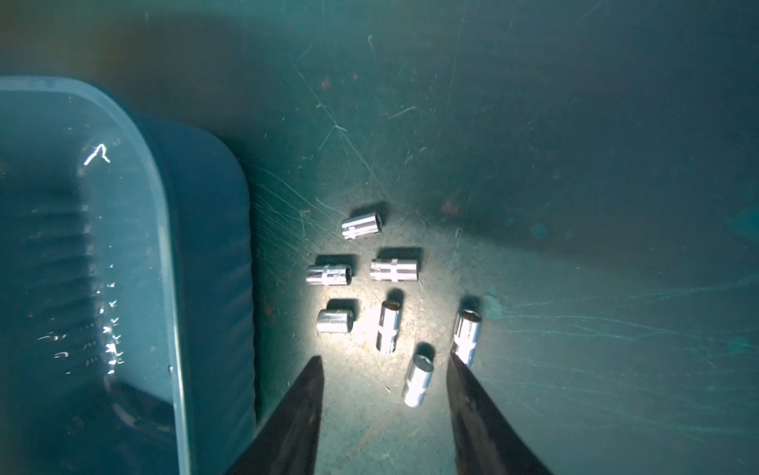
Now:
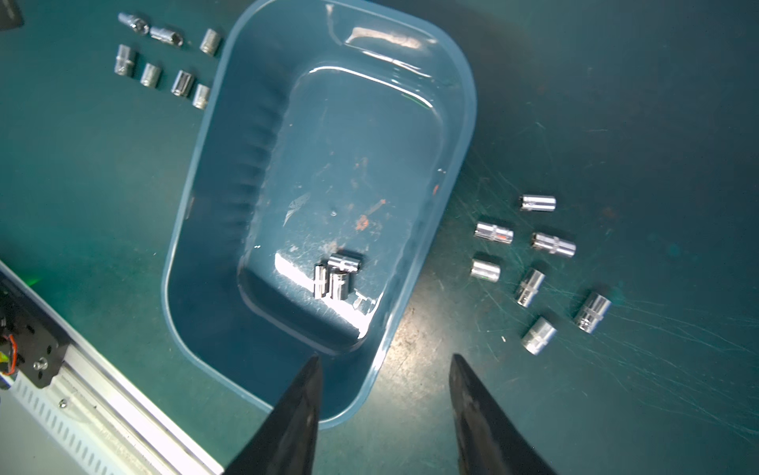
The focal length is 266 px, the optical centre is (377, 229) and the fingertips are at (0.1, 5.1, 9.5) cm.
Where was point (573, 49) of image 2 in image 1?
[344, 20]
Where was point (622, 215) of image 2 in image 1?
[467, 207]
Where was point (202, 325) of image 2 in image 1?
out of view
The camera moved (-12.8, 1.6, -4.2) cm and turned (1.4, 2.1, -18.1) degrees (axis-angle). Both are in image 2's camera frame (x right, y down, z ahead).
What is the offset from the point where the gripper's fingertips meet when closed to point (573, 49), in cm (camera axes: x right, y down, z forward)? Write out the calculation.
Match in image 1: (344, 20)
Lens distortion: small
Corrected for the turn = (344, 20) rotated by (-1.4, -2.1, 18.1) degrees = (399, 29)
Shift in x = 399 - 573 = -174 px
Pixels from centre = 399 - 377 = 22 px
Depth = (focal length × move right - pixels from centre × move ahead) / shift = (266 × (-12.8) - 22 × (-4.2)) / (-174) = (-3404.8 - (-92.4)) / (-174) = -3312.4 / (-174) = 19.0 cm
Right of the camera ≈ 14.0 cm
Down from the camera ≈ -12.0 cm
Offset = (right, down, depth) - fingertips = (14.0, -12.0, 19.0) - (0.1, 5.1, 9.5) = (13.9, -17.1, 9.5) cm
Would closing now pinch that exact spot? no
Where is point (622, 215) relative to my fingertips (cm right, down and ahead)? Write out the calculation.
Match in image 1: (467, 207)
Lens distortion: small
Corrected for the turn = (467, 207) rotated by (-1.4, -2.1, 18.1) degrees = (458, 241)
Shift in x = 458 - 622 = -164 px
Pixels from centre = 458 - 377 = 81 px
Depth = (focal length × move right - pixels from centre × move ahead) / shift = (266 × (-12.8) - 81 × (-4.2)) / (-164) = (-3404.8 - (-340.2)) / (-164) = -3064.6 / (-164) = 18.7 cm
Right of the camera = (x - centre x) × depth / focal length = (622 - 377) × 18.7 / 266 = 17.2 cm
Down from the camera = (y - centre y) × depth / focal length = (215 - 229) × 18.7 / 266 = -1.0 cm
Offset = (right, down, depth) - fingertips = (17.2, -1.0, 18.7) - (0.1, 5.1, 9.5) = (17.1, -6.1, 9.2) cm
Would closing now pinch that exact spot? no
